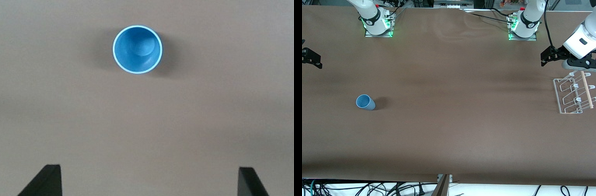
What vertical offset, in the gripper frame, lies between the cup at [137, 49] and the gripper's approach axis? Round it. 0.04 m up
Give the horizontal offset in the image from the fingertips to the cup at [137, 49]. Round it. 0.05 m to the left
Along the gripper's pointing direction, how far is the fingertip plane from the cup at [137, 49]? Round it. 0.43 m
